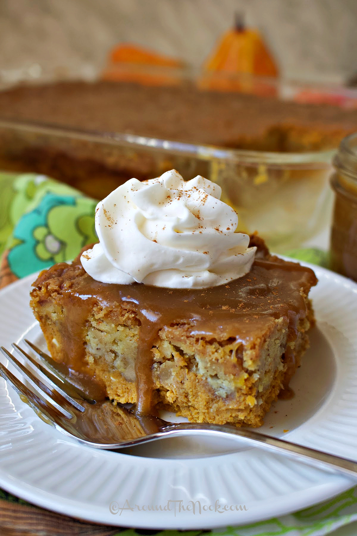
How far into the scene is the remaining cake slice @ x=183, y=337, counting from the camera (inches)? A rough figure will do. roughly 9 in
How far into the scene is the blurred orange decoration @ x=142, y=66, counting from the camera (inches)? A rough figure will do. roughly 22 in
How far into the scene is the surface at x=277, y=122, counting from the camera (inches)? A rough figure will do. roughly 17 in
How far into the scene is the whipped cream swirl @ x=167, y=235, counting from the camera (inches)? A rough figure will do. roughly 9 in
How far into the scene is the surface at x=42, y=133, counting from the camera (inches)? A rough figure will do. roughly 16 in
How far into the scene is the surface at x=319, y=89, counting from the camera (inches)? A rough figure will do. roughly 20 in
